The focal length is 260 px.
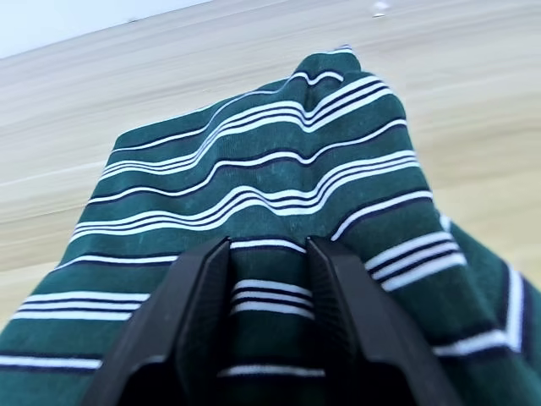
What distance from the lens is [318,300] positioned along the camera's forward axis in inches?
3.09

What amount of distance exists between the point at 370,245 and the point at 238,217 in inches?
2.02

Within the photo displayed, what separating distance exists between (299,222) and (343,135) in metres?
0.04

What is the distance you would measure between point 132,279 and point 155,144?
0.09 metres

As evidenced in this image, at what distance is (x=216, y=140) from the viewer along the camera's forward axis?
0.13m

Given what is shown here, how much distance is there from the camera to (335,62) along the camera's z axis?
0.425ft

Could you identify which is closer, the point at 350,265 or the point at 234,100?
the point at 350,265

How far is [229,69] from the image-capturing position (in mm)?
235

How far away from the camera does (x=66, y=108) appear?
248mm

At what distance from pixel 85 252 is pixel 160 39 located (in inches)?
13.13

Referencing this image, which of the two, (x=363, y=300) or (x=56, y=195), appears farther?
(x=56, y=195)

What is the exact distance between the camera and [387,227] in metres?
0.08

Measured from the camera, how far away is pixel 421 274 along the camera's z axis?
0.226ft

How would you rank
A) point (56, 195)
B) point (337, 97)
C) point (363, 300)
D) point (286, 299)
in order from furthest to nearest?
point (56, 195) > point (337, 97) > point (286, 299) > point (363, 300)

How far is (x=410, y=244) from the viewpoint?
7.4 cm

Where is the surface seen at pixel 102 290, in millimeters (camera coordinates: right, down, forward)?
(-63, 27, 96)

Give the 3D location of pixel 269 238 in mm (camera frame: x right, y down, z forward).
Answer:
(-1, 7, 95)

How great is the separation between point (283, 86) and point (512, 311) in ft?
0.43

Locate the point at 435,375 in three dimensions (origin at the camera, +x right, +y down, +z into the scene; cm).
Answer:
(3.0, 2.9, 4.7)

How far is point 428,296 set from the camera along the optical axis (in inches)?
2.59

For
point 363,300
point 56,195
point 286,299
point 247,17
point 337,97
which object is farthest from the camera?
point 247,17

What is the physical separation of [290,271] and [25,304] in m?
0.10
